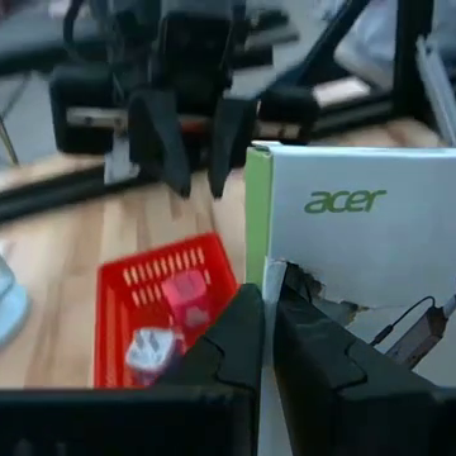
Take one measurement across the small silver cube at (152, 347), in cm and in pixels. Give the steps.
True size ≈ 4.1 cm
Endpoints: (131, 368), (172, 329)
Size in the image = √((172 − 131)² + (368 − 329)²) = 57 px
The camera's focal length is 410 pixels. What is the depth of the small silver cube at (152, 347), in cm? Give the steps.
Distance = focal length × true size ÷ size in the image = 410 × 4.1 ÷ 57 = 29.5 cm
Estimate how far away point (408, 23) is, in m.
0.508
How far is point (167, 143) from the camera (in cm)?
25.2
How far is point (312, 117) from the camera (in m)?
0.308
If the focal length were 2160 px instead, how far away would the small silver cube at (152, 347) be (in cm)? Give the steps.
Distance = focal length × true size ÷ size in the image = 2160 × 4.1 ÷ 57 = 155.4 cm
